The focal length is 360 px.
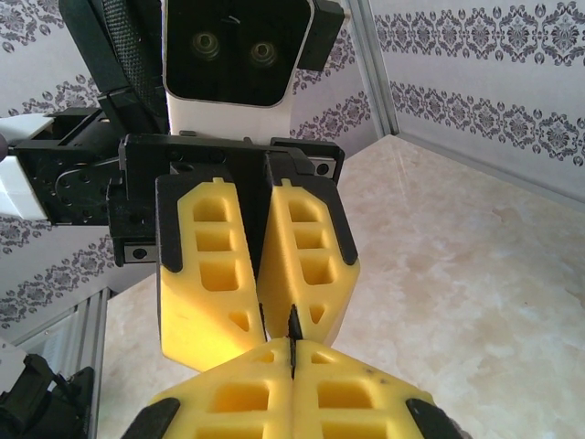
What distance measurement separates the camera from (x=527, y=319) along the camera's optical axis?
1.266 ft

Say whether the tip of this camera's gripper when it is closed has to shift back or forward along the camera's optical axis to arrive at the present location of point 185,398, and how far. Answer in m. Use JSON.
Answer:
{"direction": "back", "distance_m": 0.029}

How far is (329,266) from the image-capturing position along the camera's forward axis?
117 mm

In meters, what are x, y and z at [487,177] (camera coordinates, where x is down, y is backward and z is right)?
(-0.074, -0.579, 0.316)

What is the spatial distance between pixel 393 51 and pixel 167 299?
2.426 feet

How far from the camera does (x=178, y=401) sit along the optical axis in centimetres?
6.3

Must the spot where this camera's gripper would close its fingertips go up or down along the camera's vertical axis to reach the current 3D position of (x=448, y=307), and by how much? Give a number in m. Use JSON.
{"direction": "down", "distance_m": 0.067}

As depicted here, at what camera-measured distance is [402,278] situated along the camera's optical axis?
493mm

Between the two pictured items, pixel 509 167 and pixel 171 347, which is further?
pixel 509 167

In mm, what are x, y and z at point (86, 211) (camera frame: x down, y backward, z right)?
(-7, -213, -123)

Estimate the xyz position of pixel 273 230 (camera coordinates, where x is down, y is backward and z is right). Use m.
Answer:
(0.002, -0.126, -0.007)

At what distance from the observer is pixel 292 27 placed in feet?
0.39

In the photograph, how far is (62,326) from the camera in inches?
28.26

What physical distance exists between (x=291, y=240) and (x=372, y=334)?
0.37 metres

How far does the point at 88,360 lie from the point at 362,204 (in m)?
0.55

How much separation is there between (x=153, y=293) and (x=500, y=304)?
581 mm

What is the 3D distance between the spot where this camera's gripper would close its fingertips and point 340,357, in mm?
17

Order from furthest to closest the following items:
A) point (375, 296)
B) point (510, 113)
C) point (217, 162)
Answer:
point (510, 113) > point (375, 296) > point (217, 162)

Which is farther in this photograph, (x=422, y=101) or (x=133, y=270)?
(x=133, y=270)

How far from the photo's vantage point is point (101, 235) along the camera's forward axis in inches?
28.24

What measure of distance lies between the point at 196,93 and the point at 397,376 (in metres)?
0.37

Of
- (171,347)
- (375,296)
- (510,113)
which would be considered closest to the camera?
(171,347)

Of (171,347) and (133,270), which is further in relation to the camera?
(133,270)

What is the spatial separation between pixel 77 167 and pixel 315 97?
0.64 meters

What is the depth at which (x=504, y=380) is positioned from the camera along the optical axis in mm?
352

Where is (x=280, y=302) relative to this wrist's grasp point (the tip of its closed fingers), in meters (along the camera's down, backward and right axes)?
(-0.009, -0.025, -0.005)

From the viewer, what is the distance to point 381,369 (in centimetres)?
40.8
